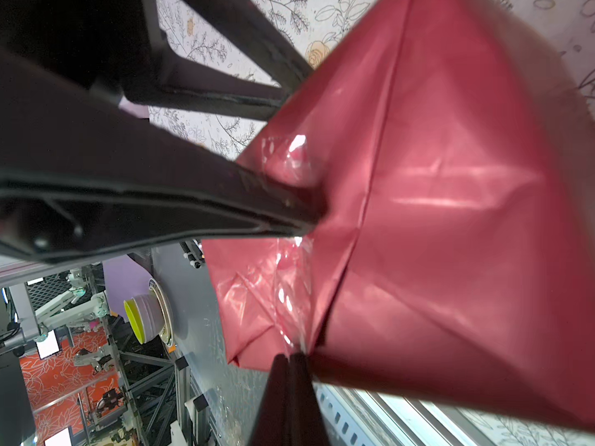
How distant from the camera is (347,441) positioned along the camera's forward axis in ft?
0.972

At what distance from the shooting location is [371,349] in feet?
0.220

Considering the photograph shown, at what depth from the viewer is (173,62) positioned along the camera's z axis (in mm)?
100

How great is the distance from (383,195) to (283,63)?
48 mm

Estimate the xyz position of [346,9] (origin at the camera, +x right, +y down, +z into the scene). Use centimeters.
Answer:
(3.5, -14.3, 19.4)

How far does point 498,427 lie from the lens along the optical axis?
183mm

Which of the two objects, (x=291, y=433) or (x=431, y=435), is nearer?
(x=291, y=433)

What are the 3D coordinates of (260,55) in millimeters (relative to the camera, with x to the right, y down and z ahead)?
(-11, -45, 77)

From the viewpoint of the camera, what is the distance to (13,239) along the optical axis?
63 millimetres

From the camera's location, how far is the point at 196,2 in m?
0.068

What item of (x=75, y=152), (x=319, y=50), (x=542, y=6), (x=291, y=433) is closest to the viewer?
(x=75, y=152)

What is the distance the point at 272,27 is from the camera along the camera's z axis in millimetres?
74

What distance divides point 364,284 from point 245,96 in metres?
0.070

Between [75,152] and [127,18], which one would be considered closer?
[75,152]

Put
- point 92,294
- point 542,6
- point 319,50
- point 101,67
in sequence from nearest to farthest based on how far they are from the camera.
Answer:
1. point 101,67
2. point 542,6
3. point 319,50
4. point 92,294

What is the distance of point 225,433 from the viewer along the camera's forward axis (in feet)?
1.981

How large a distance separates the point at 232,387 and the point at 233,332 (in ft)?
1.525

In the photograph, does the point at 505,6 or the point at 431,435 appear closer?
the point at 505,6

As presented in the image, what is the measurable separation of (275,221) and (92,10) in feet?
0.254

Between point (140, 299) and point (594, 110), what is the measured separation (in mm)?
825

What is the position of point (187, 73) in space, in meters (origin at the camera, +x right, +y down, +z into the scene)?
(-0.040, -0.051, 0.098)

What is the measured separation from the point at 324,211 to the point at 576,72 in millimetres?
139

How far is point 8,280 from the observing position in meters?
0.604
